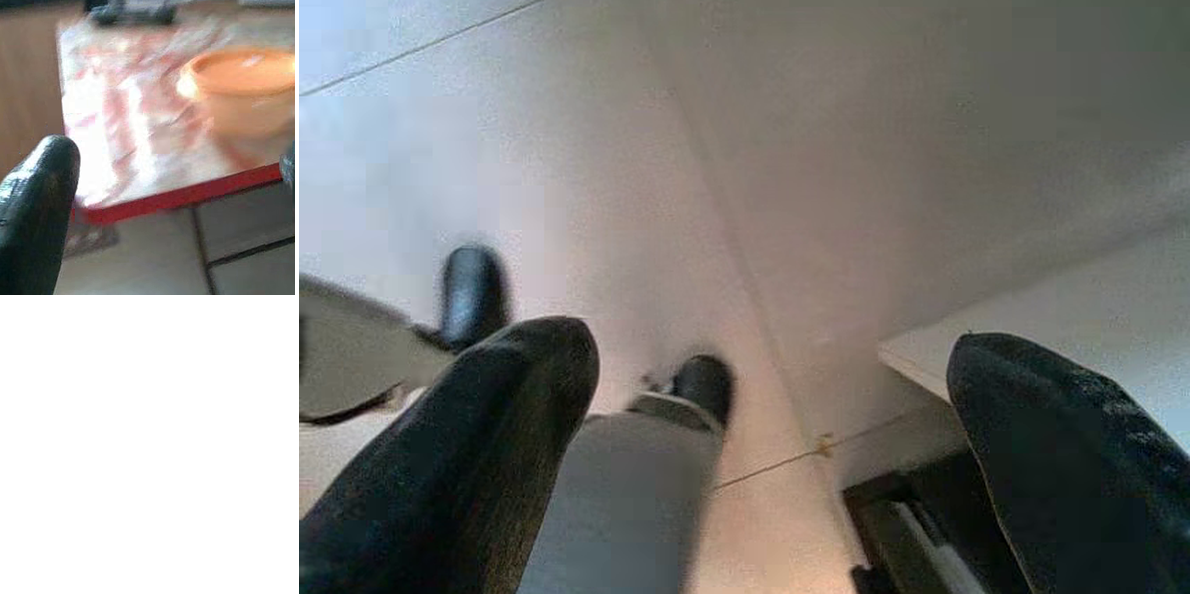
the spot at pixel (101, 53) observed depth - 63.1 centimetres.
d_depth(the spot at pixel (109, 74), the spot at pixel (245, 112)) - 21.2 centimetres.
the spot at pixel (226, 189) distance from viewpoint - 29.2 centimetres.
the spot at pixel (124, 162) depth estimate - 31.2 centimetres.
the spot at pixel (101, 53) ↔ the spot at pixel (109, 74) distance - 12.1 centimetres.
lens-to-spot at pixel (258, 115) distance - 31.7 centimetres.
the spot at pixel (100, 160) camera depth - 32.0 centimetres.
